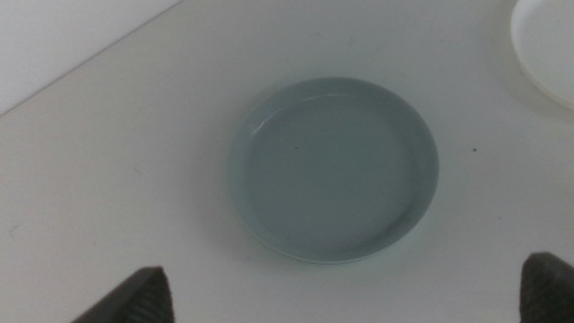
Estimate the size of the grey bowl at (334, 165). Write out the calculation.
Physical size ≈ 18.7 cm
Edge pixels: (241, 214), (424, 123)
Apparent size = sqrt((424 - 241)^2 + (214 - 123)^2) = 204 px
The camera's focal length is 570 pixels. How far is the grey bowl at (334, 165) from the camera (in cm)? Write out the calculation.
Distance from the camera = focal length * physical size / apparent size = 570 * 18.7 / 204 = 52.2 cm
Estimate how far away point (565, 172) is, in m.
0.511
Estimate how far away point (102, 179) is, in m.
0.534
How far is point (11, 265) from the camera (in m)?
0.493
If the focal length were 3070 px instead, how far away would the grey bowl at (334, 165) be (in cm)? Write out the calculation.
Distance from the camera = focal length * physical size / apparent size = 3070 * 18.7 / 204 = 281.4 cm
